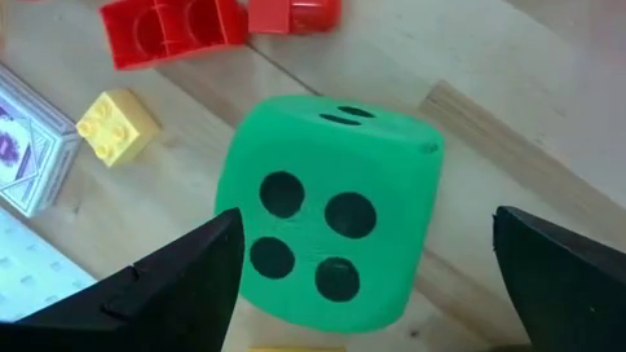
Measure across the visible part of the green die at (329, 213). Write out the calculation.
Physical size ≈ 7.6 cm
Endpoints: (219, 186), (424, 237)
Size in pixels = √((424 - 219)² + (237 - 186)²) = 211 px
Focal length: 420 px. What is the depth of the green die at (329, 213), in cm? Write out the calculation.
Depth = focal length · physical size / size in pixels = 420 · 7.6 / 211 = 15.1 cm
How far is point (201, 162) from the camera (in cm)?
24.7
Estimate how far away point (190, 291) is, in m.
0.074
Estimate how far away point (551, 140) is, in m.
0.195
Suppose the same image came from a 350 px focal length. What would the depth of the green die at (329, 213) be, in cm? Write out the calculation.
Depth = focal length · physical size / size in pixels = 350 · 7.6 / 211 = 12.6 cm
